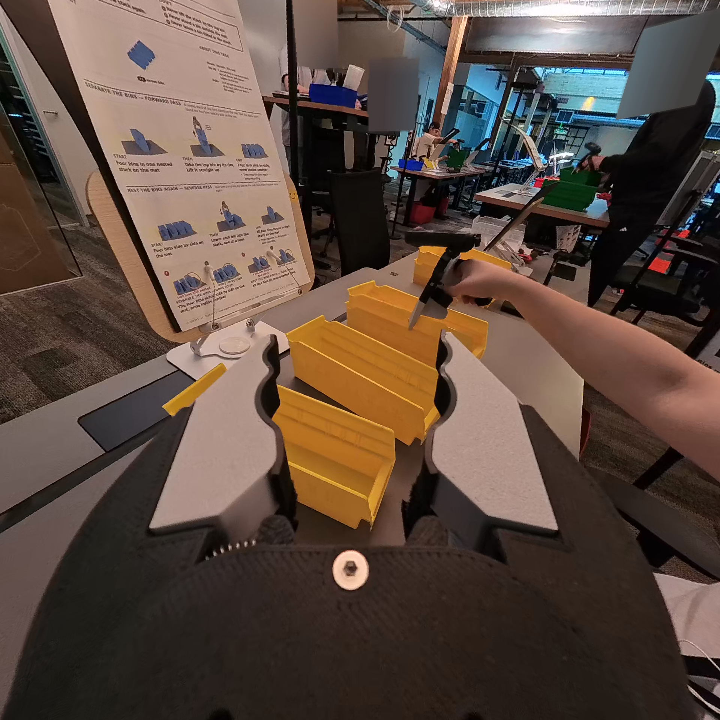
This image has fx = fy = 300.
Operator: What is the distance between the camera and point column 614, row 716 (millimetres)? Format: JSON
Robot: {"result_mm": 37}
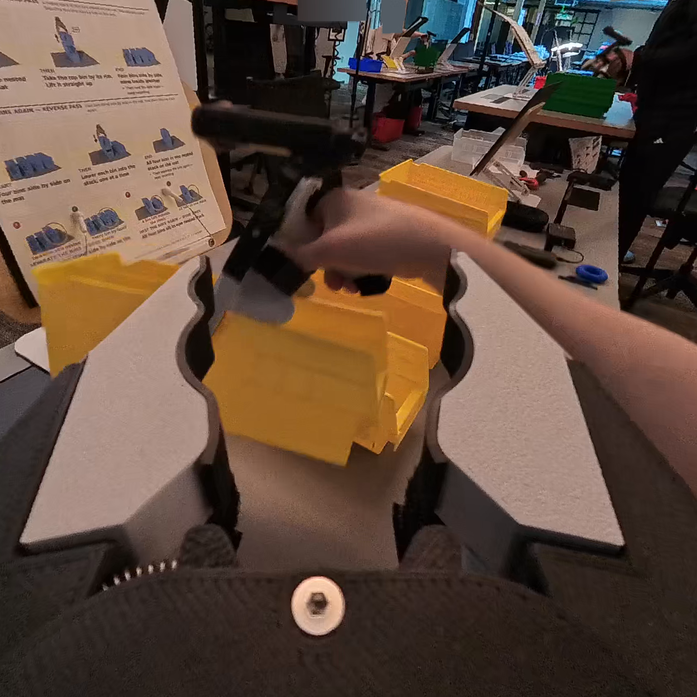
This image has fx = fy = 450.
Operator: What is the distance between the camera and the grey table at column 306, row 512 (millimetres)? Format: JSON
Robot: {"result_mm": 470}
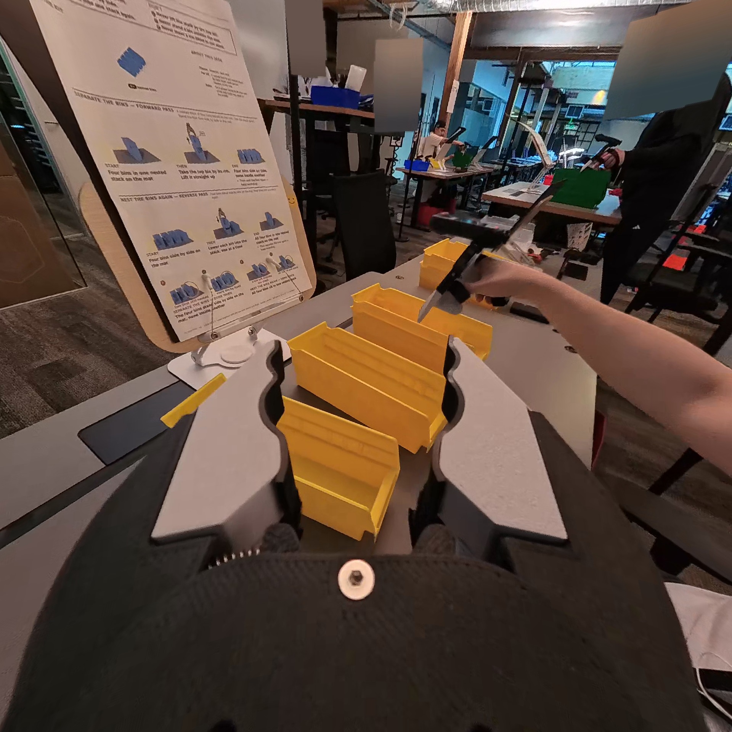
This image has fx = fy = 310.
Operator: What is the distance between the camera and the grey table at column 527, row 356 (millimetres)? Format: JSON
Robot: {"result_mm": 784}
